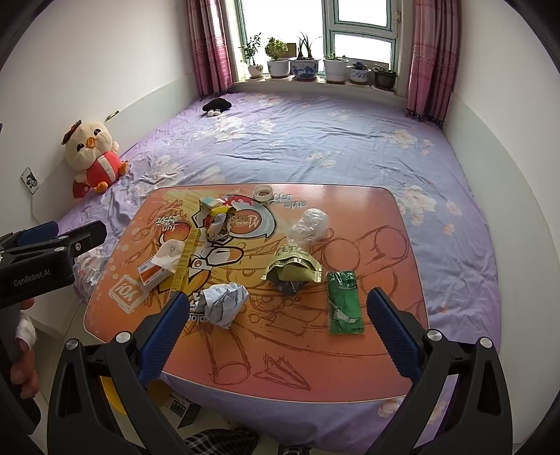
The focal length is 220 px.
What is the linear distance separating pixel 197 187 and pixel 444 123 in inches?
64.84

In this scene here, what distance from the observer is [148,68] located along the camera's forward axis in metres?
1.056

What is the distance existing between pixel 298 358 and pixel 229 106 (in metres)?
1.706

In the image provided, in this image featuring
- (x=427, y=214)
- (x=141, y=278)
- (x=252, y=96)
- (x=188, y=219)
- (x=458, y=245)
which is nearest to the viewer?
(x=141, y=278)

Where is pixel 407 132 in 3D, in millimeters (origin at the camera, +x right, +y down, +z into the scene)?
(808, -622, 1092)

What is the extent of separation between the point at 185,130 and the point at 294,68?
3.193 feet

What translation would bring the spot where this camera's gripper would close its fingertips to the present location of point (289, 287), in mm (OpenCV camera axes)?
(11, 36, 137)

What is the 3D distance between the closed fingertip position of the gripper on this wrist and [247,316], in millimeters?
162

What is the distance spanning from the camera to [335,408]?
0.334 meters

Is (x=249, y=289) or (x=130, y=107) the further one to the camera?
(x=130, y=107)

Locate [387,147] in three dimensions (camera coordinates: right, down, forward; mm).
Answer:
(581, -453, 1002)

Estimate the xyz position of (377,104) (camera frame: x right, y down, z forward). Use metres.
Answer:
(0.744, -0.968, 1.322)

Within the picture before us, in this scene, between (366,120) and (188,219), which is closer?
(188,219)

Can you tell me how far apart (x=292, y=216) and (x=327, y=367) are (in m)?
0.252

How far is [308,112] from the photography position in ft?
4.281

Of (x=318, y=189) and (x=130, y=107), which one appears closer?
(x=318, y=189)

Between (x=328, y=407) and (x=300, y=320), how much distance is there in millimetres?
288

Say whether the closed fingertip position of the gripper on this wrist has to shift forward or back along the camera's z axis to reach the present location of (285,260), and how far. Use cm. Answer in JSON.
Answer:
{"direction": "forward", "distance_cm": 13.7}

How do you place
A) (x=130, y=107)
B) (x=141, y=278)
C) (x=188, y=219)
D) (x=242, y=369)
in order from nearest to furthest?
(x=242, y=369), (x=141, y=278), (x=188, y=219), (x=130, y=107)

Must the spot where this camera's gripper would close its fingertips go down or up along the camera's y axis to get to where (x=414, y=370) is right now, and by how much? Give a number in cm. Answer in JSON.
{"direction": "down", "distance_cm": 1.8}

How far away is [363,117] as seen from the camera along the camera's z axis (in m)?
1.232

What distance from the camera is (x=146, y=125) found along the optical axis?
1276mm

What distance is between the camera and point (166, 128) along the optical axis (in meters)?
1.365

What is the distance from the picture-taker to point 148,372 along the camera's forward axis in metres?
0.060

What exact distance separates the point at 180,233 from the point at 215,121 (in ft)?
4.214

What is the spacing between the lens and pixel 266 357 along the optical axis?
0.228 meters

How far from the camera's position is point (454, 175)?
786mm
